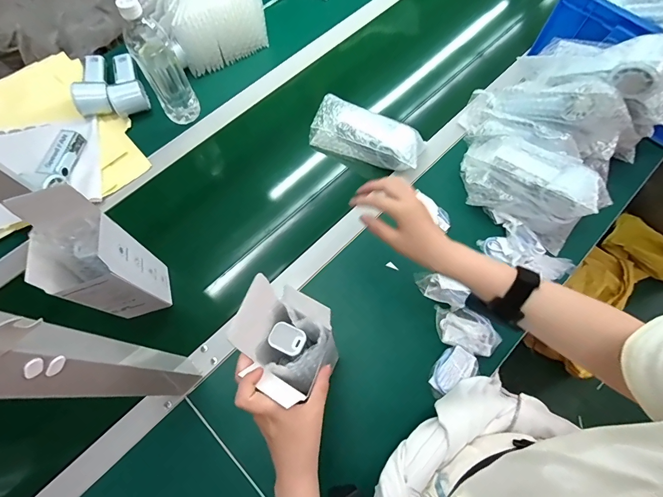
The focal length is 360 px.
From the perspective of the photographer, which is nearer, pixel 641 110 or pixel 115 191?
pixel 641 110

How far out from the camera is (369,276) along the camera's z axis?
0.595m

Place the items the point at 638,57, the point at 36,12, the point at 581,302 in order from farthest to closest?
the point at 36,12
the point at 638,57
the point at 581,302

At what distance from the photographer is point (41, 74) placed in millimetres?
694

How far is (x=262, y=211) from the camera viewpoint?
111.2 cm

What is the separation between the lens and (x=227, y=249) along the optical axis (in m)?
1.020

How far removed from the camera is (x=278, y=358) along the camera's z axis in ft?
1.268

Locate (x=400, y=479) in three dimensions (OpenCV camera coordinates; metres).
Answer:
(0.074, 0.249, 0.384)

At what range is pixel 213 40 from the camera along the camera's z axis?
69.5 cm

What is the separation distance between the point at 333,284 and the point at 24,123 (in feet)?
2.168

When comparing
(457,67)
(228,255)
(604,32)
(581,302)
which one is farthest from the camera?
(228,255)

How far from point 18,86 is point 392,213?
0.765 m

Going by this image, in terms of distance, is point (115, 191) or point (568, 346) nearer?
point (568, 346)

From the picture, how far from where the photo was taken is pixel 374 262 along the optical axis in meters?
0.595

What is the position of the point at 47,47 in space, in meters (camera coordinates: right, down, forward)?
(-0.972, -0.688, 1.218)

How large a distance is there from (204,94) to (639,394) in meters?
0.828

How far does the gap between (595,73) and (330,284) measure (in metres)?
0.505

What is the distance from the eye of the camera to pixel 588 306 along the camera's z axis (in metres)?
0.365

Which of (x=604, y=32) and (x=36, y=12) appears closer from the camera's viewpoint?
(x=604, y=32)

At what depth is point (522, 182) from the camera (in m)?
0.546

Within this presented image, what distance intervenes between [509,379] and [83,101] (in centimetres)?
113.7

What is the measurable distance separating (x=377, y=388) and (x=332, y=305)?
0.486 feet

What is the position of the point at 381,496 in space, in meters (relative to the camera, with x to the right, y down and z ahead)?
(0.053, 0.262, 0.375)
